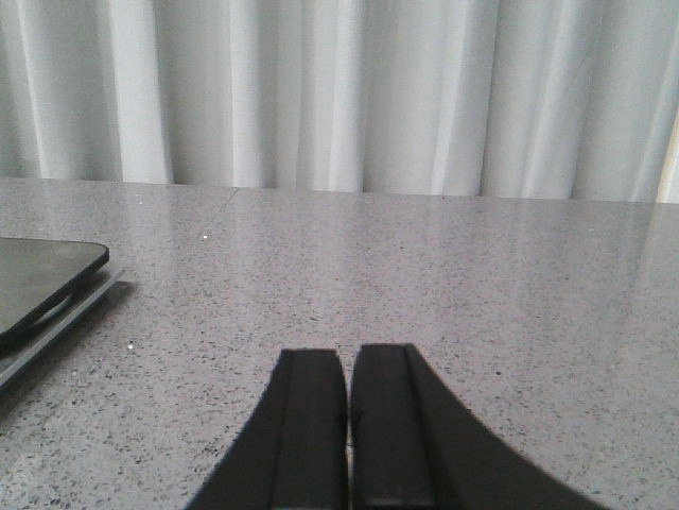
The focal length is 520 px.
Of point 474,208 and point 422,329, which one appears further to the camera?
point 474,208

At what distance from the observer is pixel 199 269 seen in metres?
0.444

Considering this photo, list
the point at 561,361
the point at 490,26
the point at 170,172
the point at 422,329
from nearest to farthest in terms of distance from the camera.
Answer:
the point at 561,361, the point at 422,329, the point at 490,26, the point at 170,172

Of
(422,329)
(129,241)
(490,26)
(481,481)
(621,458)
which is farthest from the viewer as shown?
(490,26)

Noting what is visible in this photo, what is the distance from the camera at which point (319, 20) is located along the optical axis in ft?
2.130

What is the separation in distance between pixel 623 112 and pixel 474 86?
7.73 inches

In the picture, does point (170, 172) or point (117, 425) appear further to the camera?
point (170, 172)

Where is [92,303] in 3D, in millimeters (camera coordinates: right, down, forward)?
(-159, 40, 344)

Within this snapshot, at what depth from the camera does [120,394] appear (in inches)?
11.03

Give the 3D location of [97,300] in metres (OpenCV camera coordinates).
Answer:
(-0.158, 0.038, 0.347)

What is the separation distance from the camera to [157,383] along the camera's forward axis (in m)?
0.292

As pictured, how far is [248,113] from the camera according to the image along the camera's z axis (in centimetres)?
68.0

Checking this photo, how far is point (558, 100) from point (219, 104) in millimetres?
437

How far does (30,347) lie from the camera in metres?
0.281

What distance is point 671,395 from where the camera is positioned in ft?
0.975

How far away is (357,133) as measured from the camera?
688 mm

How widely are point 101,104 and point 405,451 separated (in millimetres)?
739

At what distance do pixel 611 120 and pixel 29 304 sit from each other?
682 millimetres

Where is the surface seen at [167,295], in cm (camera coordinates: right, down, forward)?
(-12.7, 4.0, 39.3)

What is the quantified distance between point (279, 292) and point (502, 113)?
1.421 feet

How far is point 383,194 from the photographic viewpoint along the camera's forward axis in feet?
2.310

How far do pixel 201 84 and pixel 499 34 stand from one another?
0.383 m

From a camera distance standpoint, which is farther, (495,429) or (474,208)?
(474,208)
